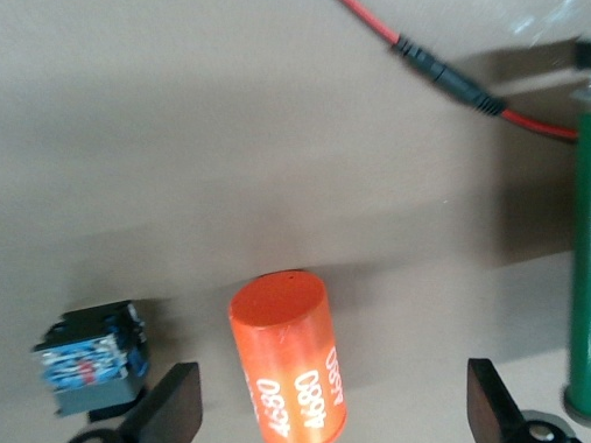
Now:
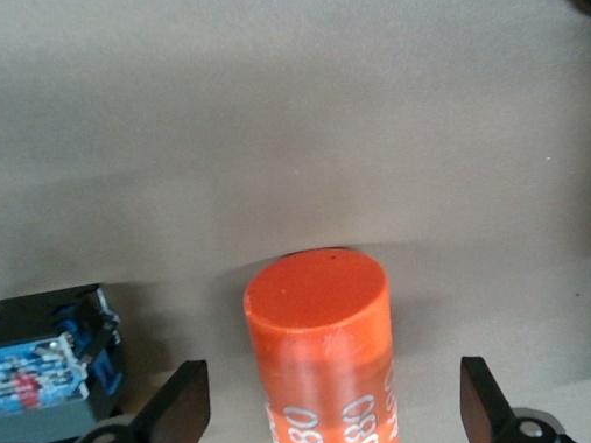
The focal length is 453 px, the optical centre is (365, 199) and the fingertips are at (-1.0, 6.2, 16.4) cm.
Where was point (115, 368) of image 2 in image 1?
[143, 359]
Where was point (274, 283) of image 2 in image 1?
[249, 297]
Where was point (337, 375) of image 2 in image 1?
[291, 357]
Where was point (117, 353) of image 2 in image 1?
[144, 349]
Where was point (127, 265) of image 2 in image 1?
[149, 287]
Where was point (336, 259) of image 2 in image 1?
[293, 278]
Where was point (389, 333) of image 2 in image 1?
[329, 328]
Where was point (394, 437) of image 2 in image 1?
[340, 403]
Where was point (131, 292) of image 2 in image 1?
[152, 305]
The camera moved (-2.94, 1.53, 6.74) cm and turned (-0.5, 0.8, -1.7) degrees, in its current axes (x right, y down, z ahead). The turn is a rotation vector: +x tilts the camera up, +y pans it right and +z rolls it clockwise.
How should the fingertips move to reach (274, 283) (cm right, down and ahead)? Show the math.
In image 1: (249, 297)
Lens distortion: small
With the camera's turn undone = (249, 297) rotated by (0.5, -0.8, 1.7) degrees = (240, 290)
Shift in x = 240 − 274 = -34 px
Pixels from centre = 240 − 365 = -125 px
Depth = (focal length × move right − pixels from centre × move ahead) / shift = (453 × (-2.94) − (-125) × 6.74) / (-34) = (-1331.82 − (-842.5)) / (-34) = -489.32 / (-34) = 14.4 cm
Right of the camera = (x − centre x) × depth / focal length = (274 − 365) × 14.4 / 453 = -2.9 cm
Down from the camera = (y − centre y) × depth / focal length = (283 − 199) × 14.4 / 453 = 2.7 cm
From the fingertips = (right, down, depth) − fingertips = (-2.9, 2.7, 14.4) − (-1.0, 6.2, 16.4) = (-1.9, -3.5, -2.0) cm
Between the fingers? no
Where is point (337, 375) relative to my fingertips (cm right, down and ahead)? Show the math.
In image 1: (291, 357)
Lens distortion: small
With the camera's turn undone = (291, 357) rotated by (0.5, -0.8, 1.7) degrees = (280, 351)
Shift in x = 280 − 337 = -57 px
Pixels from centre = 280 − 365 = -85 px
Depth = (focal length × move right − pixels from centre × move ahead) / shift = (453 × (-2.94) − (-85) × 6.74) / (-57) = (-1331.82 − (-572.9)) / (-57) = -758.92 / (-57) = 13.3 cm
Right of the camera = (x − centre x) × depth / focal length = (337 − 365) × 13.3 / 453 = -0.8 cm
Down from the camera = (y − centre y) × depth / focal length = (375 − 199) × 13.3 / 453 = 5.2 cm
From the fingertips = (right, down, depth) − fingertips = (-0.8, 5.2, 13.3) − (-1.0, 6.2, 16.4) = (0.2, -1.0, -3.1) cm
Between the fingers? maybe
